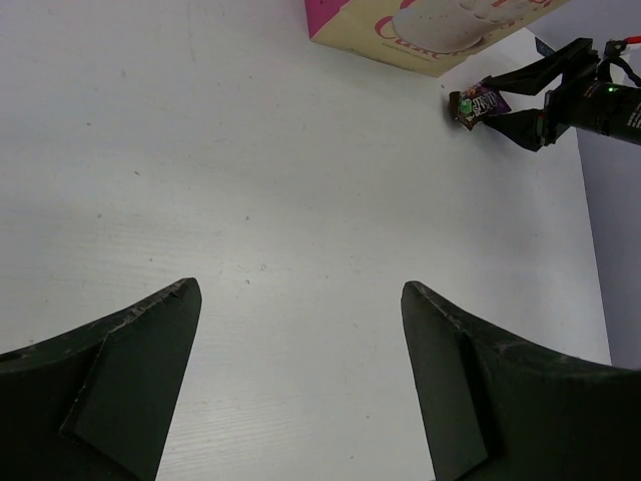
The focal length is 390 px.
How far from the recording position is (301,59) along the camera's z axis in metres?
0.41

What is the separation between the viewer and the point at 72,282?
26.5 centimetres

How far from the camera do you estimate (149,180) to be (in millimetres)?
305

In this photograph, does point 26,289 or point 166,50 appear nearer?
point 26,289

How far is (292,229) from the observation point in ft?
1.20

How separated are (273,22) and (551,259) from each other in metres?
0.53

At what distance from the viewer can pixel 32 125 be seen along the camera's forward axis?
269 millimetres

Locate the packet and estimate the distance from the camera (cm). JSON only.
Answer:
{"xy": [478, 103], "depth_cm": 52.7}

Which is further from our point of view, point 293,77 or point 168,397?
point 293,77

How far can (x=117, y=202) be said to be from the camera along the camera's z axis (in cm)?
29.0

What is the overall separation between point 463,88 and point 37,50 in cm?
50.8

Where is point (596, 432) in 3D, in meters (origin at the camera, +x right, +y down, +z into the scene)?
(0.037, 0.025, 0.051)

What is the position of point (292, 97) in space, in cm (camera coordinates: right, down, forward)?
(-2.0, -14.7, 39.4)

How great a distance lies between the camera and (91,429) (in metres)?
0.08

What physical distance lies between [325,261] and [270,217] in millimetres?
68

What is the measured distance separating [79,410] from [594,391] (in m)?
0.09

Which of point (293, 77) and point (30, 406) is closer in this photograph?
point (30, 406)

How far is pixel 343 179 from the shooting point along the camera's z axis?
41.0 cm
